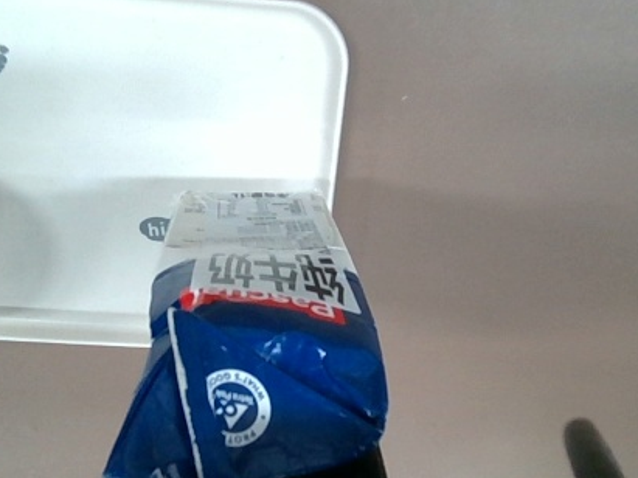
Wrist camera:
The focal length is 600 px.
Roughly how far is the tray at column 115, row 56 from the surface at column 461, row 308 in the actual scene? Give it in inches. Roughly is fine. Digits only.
11
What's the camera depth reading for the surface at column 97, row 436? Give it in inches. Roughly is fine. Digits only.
17
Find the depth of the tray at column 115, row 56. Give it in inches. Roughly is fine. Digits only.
13
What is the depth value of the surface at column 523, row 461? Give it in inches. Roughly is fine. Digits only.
19
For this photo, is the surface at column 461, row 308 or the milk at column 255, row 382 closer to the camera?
milk at column 255, row 382
